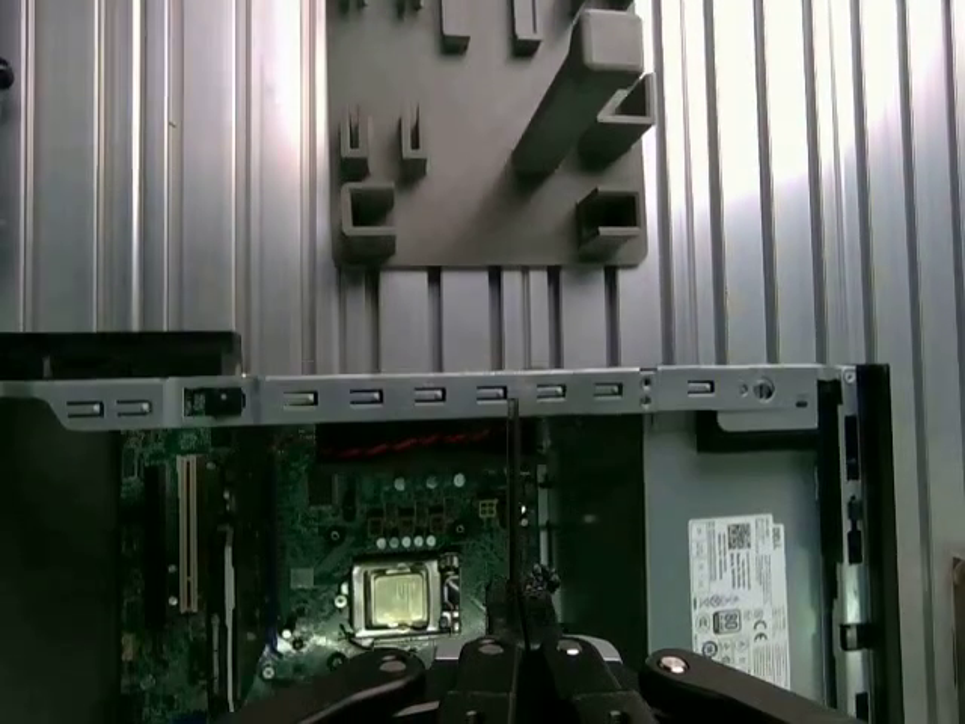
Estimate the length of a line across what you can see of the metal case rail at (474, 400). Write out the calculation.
Physical size ≈ 29.8 cm
Edges: (52, 407), (857, 395)
Size in pixels = √((857 - 52)² + (407 - 395)²) = 805 px
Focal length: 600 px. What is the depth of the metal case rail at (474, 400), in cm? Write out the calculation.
Distance from the camera = focal length × physical size / size in pixels = 600 × 29.8 / 805 = 22.2 cm
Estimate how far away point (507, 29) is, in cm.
39.3
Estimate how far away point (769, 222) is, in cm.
42.4
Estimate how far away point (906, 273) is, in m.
0.439
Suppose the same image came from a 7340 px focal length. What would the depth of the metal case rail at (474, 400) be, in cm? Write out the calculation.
Distance from the camera = focal length × physical size / size in pixels = 7340 × 29.8 / 805 = 271.7 cm
